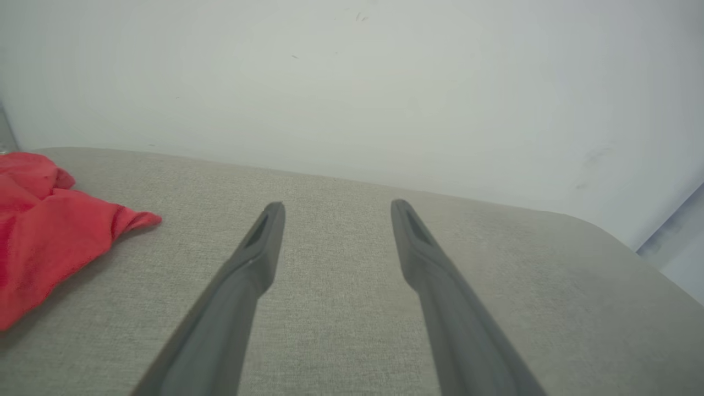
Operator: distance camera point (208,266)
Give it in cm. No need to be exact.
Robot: 24 cm.
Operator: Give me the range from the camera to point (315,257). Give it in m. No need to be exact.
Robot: 0.28 m.
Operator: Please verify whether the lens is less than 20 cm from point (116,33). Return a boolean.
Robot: False
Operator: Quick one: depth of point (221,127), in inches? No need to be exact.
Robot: 22 in.
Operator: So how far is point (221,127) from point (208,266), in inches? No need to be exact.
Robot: 15 in.
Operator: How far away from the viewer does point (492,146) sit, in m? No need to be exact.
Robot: 0.65 m.
